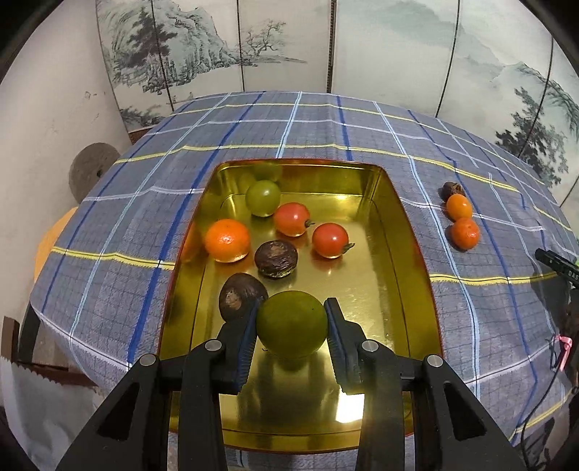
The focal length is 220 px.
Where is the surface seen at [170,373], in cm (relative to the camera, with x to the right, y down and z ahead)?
(-4.4, 4.7, 6.3)

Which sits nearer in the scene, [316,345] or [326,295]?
[316,345]

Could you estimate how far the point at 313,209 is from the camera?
23.6 cm

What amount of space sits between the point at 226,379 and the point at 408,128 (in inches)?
21.13

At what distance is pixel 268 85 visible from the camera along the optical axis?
87.3 cm

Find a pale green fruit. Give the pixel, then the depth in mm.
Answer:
[263, 198], 209 mm

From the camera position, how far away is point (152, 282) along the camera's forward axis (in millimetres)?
185

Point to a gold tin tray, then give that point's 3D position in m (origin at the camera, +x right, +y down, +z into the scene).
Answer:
(409,232), at (0.096, -0.010, 0.161)

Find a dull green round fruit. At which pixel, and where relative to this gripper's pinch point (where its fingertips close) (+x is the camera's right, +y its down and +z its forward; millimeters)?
[291, 324], offset (1, 2, -31)

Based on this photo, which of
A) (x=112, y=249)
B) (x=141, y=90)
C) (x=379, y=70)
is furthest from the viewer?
(x=141, y=90)

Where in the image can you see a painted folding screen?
(282, 40)

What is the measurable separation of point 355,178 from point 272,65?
37.11 inches

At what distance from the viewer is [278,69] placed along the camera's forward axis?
0.78 m

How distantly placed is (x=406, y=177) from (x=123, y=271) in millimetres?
381

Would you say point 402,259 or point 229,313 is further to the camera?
point 402,259

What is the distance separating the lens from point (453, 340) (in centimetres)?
14.7

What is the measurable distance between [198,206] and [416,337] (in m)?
0.20

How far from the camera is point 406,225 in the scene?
0.541ft

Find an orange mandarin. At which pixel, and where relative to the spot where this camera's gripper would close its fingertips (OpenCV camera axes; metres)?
[227, 240], offset (-0.051, -0.039, 0.046)

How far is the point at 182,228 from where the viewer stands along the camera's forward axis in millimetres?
225

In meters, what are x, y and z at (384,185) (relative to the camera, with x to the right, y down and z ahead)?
(0.095, -0.060, 0.205)

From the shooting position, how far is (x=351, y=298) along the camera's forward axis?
17.9 cm
